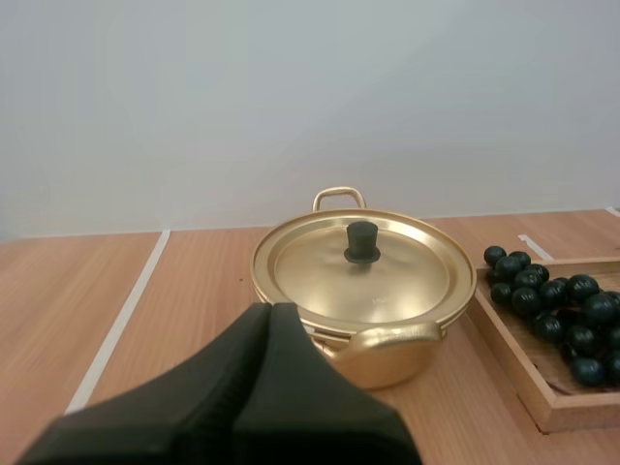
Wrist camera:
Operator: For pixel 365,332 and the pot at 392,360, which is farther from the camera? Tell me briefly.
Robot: That's the pot at 392,360.
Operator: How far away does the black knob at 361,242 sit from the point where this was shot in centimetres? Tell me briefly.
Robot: Around 27.7 cm.
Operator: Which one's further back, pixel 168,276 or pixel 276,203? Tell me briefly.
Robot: Pixel 276,203 is the more distant one.
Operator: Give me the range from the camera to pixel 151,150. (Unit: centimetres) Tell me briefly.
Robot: I'd say 44.2 cm.
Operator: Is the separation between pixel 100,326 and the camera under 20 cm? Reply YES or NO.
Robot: NO
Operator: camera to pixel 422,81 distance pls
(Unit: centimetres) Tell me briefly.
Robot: The depth is 42.8 cm.
